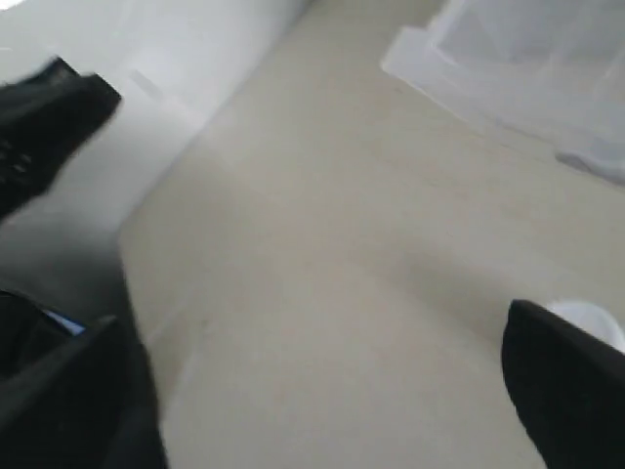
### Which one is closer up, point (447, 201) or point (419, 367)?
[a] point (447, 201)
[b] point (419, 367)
b

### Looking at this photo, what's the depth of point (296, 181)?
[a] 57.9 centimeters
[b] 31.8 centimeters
a

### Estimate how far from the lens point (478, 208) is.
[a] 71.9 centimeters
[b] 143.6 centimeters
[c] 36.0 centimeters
c

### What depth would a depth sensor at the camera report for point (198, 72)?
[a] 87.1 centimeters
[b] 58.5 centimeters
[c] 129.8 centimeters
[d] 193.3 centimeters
a

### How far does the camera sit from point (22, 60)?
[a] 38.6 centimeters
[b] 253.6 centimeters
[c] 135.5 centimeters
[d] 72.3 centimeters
d

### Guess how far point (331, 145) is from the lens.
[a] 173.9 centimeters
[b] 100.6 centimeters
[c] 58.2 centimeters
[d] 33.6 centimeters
c

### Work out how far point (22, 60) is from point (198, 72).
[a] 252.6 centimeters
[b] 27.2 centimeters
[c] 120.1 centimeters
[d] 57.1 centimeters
b

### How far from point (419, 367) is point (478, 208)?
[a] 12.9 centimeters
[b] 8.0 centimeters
a

